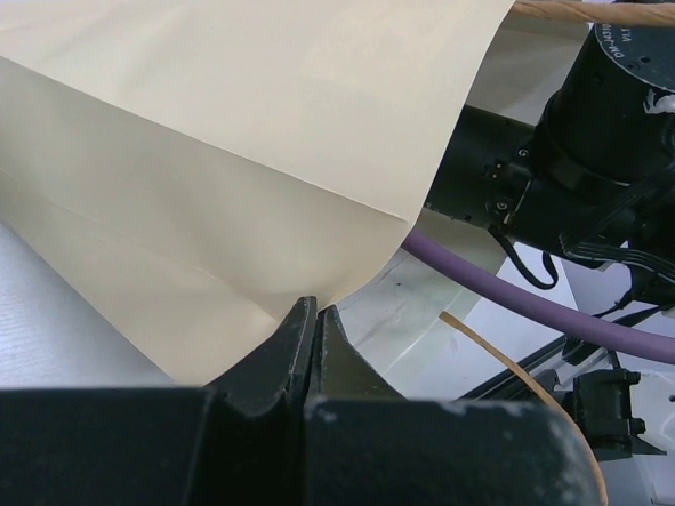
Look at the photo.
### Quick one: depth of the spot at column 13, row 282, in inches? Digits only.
10.8

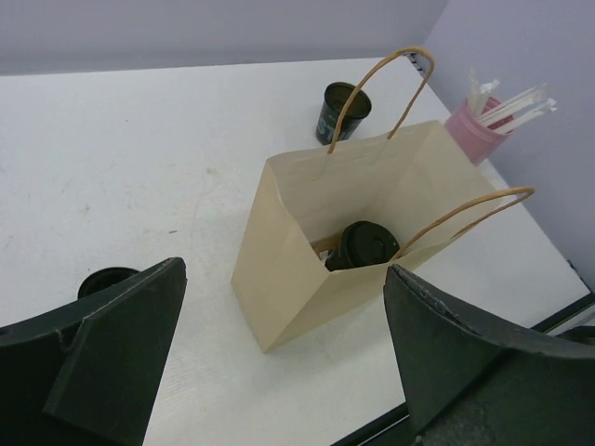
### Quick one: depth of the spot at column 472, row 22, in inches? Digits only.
33.1

